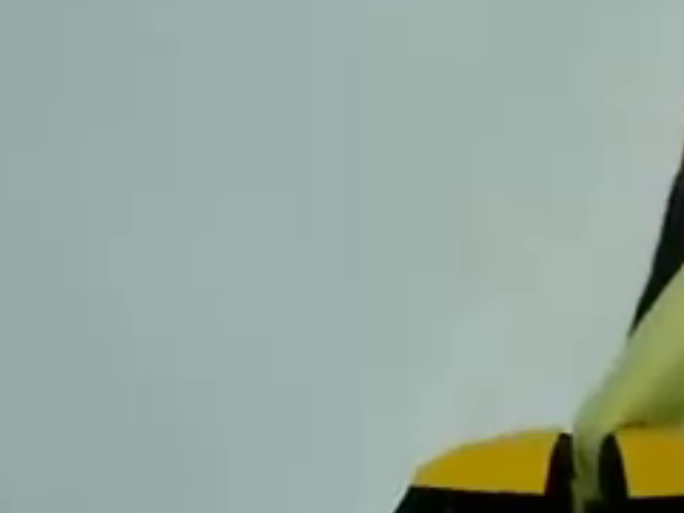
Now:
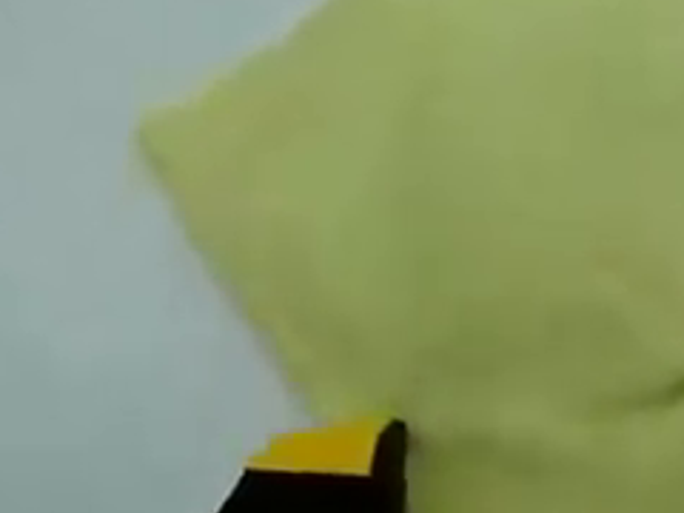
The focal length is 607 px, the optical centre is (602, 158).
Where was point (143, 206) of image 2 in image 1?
[369, 442]
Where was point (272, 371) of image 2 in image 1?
out of view
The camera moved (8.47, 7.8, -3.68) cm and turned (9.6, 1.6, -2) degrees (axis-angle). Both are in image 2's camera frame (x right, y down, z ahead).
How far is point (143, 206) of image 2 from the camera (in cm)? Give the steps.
Same point in image 1: (369, 442)
Lens distortion: too large to triangulate
Estimated depth ≈ 15.9 cm
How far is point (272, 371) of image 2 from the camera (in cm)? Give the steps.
Same point in image 1: out of view, so can't triangulate
Estimated depth ≈ 12.9 cm
